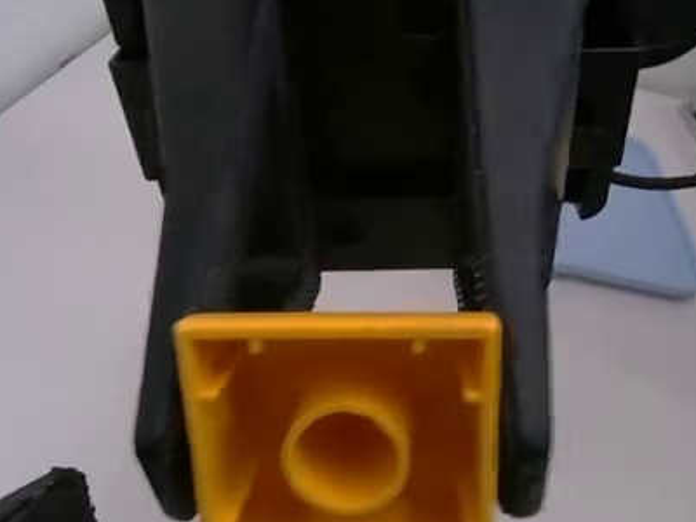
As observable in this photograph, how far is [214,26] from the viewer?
0.102 m

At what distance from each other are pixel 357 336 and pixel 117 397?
338 mm

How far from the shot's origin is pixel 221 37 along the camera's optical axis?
0.101 meters

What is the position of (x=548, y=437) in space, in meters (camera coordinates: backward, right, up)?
(-0.068, 0.021, -0.018)

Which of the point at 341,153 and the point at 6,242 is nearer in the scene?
the point at 341,153

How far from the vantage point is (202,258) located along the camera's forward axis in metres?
0.081

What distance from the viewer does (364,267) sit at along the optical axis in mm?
151

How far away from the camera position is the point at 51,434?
1.151 feet

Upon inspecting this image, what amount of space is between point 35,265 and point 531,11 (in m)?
0.419

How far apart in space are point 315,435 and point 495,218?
0.106 ft

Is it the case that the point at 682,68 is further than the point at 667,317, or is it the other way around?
the point at 682,68

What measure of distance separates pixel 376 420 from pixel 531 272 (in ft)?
0.083

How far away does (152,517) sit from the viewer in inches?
12.60

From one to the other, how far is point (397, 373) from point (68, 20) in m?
0.732

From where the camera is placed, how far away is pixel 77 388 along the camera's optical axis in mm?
374

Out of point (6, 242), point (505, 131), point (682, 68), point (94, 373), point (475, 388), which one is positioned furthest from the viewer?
point (682, 68)

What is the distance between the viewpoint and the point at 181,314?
0.251ft

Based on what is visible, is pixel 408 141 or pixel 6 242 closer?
pixel 408 141

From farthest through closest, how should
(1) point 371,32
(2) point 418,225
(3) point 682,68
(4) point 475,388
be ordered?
(3) point 682,68
(2) point 418,225
(1) point 371,32
(4) point 475,388

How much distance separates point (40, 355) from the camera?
0.390 meters

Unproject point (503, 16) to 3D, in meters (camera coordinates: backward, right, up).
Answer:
(-0.098, 0.023, 0.036)

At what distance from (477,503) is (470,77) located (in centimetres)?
5.6

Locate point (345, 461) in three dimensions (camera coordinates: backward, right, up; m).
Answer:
(-0.070, 0.000, -0.020)
